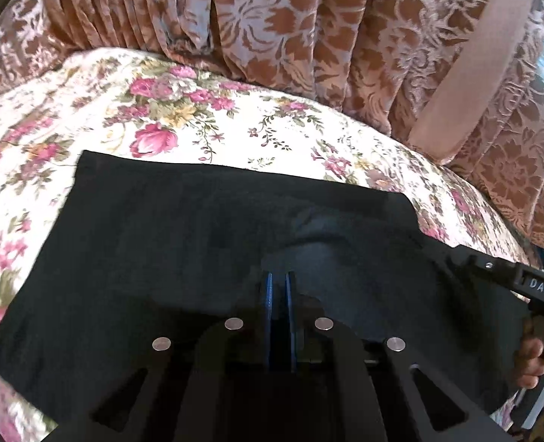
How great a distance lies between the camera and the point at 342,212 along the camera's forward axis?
182 mm

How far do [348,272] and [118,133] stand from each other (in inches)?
10.84

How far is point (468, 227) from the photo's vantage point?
322mm

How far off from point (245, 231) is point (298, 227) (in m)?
0.04

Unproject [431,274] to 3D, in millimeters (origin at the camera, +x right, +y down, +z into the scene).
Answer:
(159, 54, 187)

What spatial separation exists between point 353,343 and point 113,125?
0.31 meters

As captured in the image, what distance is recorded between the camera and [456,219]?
1.040 ft

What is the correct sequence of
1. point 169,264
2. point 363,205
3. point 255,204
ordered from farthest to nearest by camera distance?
1. point 363,205
2. point 255,204
3. point 169,264

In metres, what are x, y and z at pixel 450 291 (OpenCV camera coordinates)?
(0.182, 0.072, 0.178)

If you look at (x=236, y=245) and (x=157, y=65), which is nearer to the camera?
(x=236, y=245)

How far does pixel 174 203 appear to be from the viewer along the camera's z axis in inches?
5.80

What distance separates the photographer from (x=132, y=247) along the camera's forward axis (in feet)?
0.42

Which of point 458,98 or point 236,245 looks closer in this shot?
point 236,245

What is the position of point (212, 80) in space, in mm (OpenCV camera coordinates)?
(-104, -241, 337)

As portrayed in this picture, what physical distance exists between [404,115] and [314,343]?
485 millimetres

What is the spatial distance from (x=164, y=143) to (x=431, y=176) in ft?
1.43

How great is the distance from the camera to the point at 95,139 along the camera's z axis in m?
0.20

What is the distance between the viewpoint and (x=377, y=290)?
0.524 ft

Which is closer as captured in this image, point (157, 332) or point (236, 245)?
point (157, 332)

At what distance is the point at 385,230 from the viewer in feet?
0.62

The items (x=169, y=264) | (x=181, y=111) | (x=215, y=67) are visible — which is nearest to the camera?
(x=169, y=264)

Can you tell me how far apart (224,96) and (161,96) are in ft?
0.31

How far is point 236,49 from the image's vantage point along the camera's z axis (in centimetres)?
30.7
